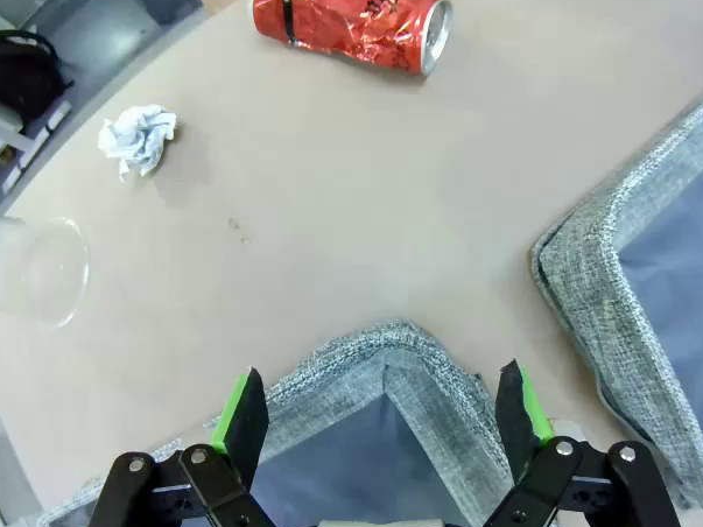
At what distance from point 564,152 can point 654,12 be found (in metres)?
0.172

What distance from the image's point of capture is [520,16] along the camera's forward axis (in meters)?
0.248

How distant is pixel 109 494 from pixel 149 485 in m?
0.011

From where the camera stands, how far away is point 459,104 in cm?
24.8

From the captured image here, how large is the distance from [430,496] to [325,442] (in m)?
0.069

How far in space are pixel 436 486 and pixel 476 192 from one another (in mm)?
173

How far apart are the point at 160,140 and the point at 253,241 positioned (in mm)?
103

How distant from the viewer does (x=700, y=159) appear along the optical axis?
206 millimetres

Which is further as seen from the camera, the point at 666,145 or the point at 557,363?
the point at 557,363

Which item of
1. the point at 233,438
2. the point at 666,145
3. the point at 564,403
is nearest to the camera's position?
the point at 233,438

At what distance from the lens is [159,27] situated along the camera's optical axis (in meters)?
1.359

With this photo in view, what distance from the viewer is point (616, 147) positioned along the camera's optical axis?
22.7 centimetres

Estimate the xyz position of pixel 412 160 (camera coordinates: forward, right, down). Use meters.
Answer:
(0.249, 0.036, -0.062)

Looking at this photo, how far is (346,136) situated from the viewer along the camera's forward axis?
10.15 inches

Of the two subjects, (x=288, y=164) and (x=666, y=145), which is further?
(x=288, y=164)

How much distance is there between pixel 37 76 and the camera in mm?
1223

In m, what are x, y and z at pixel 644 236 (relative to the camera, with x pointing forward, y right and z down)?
(0.210, 0.174, -0.017)

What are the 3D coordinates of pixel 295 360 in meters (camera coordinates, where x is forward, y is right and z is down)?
(0.246, -0.033, 0.058)

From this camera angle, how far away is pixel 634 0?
0.767ft

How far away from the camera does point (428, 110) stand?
0.823 ft

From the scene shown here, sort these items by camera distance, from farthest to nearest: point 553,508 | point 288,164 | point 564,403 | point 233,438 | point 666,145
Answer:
point 288,164 > point 564,403 > point 666,145 > point 233,438 > point 553,508

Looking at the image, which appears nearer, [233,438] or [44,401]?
[233,438]

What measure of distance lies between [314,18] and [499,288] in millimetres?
200
